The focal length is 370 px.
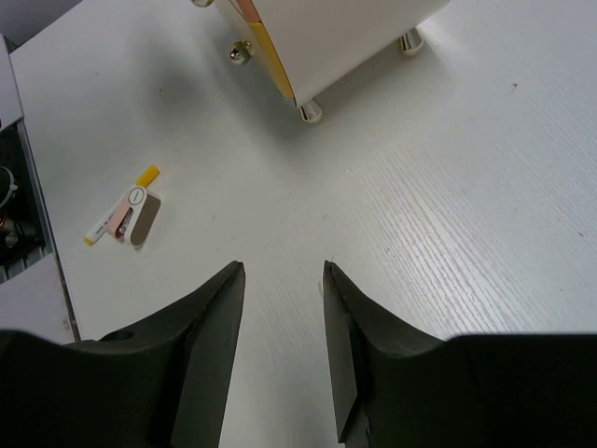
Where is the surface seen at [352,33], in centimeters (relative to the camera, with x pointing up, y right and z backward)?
(15.0, 4.1, -27.6)

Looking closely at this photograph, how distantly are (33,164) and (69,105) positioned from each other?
0.098m

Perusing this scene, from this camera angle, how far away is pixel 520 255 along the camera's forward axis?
0.311 meters

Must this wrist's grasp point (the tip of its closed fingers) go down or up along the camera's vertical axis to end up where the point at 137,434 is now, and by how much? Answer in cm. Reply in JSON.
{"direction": "down", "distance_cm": 1.7}

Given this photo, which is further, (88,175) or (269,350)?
(88,175)

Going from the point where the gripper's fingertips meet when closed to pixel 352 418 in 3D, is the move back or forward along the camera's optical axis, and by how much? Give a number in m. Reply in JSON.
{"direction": "back", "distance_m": 0.073}

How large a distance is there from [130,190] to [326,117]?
0.773ft

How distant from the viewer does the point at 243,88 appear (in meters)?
0.437

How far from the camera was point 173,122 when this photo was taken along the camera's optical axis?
0.454 metres

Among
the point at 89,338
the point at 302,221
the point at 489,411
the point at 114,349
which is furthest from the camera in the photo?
the point at 89,338

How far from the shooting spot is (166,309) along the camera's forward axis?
3.67 inches

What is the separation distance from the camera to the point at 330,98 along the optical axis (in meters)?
0.400

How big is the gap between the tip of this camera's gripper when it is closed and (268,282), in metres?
0.222

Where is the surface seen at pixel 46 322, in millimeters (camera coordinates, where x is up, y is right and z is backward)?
(-109, -296, -423)

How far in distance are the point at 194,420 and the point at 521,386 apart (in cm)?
7.1

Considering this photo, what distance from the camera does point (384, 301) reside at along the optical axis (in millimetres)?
332

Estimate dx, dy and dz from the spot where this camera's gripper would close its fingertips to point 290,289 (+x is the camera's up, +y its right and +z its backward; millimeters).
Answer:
(-42, -2, -209)

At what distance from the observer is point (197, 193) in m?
0.417

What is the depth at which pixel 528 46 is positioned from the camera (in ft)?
1.168

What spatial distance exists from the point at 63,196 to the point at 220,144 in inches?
8.96

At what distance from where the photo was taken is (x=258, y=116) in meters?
0.421

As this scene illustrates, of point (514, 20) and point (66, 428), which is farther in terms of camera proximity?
point (514, 20)

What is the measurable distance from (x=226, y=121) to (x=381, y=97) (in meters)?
0.180

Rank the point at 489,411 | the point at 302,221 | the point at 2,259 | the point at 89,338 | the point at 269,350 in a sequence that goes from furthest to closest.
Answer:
the point at 2,259
the point at 89,338
the point at 302,221
the point at 269,350
the point at 489,411

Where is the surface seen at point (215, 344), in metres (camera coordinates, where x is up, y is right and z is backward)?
(-0.031, -0.023, -0.099)

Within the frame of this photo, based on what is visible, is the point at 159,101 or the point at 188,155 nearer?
the point at 188,155

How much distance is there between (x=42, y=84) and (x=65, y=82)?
0.153 feet
